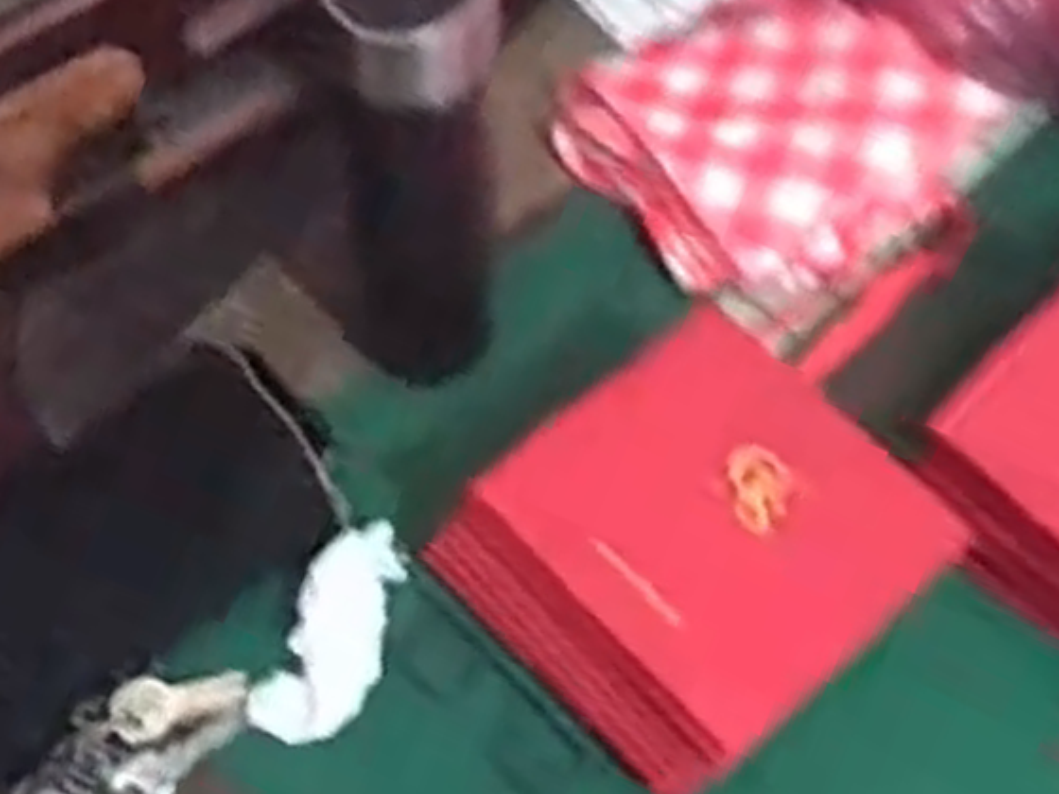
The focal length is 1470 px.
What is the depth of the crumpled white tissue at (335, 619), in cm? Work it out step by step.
Edge pixels: (388, 523), (284, 744)
Physical span ≈ 10.2 cm
Span in pixels = √((388 − 284)² + (744 − 523)²) = 244 px
Distance from the camera = focal length × physical span ÷ span in pixels = 1470 × 10.2 ÷ 244 = 61.5 cm
